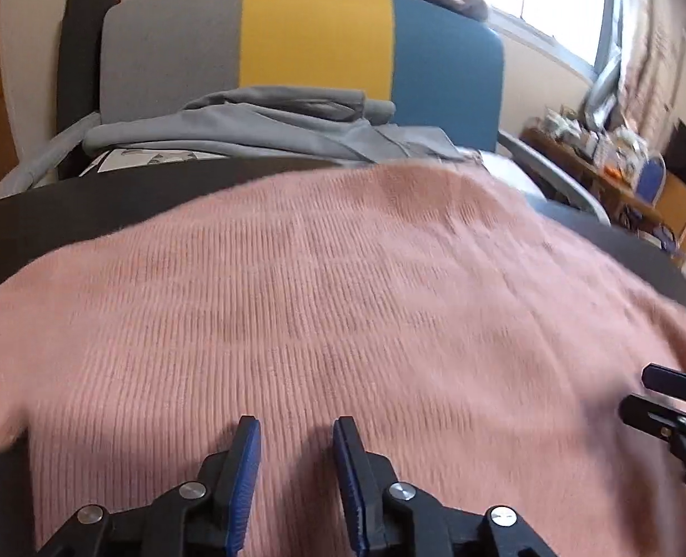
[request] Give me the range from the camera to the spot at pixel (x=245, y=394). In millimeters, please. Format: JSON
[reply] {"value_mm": 132}
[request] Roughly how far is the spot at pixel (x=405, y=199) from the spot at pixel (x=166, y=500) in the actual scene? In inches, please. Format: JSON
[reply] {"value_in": 10.3}
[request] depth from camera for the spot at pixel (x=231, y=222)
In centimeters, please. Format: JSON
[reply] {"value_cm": 22.9}
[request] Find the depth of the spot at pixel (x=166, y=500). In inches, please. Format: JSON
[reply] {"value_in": 2.4}
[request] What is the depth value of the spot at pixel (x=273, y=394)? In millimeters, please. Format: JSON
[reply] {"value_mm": 134}
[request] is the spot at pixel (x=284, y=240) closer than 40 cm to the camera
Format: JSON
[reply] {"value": true}
